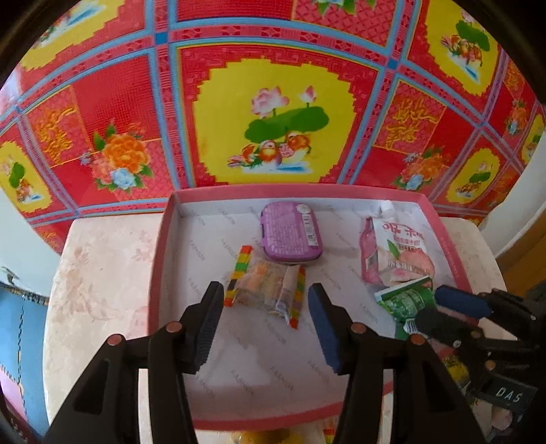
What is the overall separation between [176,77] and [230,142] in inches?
2.51

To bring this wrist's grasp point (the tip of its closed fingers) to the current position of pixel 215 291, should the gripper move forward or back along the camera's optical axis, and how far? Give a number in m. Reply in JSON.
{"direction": "back", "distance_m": 0.025}

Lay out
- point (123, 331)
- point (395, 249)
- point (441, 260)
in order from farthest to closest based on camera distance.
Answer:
point (441, 260), point (395, 249), point (123, 331)

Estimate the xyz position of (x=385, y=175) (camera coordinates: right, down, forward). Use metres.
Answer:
(0.122, -0.056, 0.178)

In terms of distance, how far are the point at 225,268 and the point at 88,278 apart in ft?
0.439

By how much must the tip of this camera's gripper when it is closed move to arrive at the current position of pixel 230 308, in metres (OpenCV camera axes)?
(-0.024, 0.020, 0.012)

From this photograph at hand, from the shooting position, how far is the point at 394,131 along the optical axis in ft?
0.445

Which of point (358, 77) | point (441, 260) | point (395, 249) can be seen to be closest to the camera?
point (358, 77)

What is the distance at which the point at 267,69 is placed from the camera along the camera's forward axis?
3.86 inches

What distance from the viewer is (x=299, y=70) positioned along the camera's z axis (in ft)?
0.324

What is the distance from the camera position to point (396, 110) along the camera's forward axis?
0.119 meters

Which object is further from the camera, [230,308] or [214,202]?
[214,202]

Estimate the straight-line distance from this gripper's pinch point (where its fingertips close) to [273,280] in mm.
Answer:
9

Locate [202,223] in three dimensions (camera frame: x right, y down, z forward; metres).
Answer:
(-0.055, -0.008, 0.183)

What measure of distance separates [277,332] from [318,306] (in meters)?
0.054

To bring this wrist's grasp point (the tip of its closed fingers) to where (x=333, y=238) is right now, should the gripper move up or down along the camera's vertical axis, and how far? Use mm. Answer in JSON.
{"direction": "up", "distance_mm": 29}

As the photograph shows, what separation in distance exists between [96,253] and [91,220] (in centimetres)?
5.0

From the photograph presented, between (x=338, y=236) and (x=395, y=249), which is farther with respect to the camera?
(x=338, y=236)

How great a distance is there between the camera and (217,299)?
10.3 cm

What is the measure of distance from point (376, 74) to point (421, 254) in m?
0.154

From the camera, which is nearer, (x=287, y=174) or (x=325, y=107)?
(x=325, y=107)

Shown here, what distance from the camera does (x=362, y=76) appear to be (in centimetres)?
9.9

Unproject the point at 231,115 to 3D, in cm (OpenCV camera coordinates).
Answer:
(-2.2, -7.8, 12.3)

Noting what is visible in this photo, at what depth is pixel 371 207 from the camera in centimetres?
20.7

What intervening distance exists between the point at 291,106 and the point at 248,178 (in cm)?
7.2

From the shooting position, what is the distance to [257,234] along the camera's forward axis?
181 millimetres

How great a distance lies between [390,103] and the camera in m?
0.114
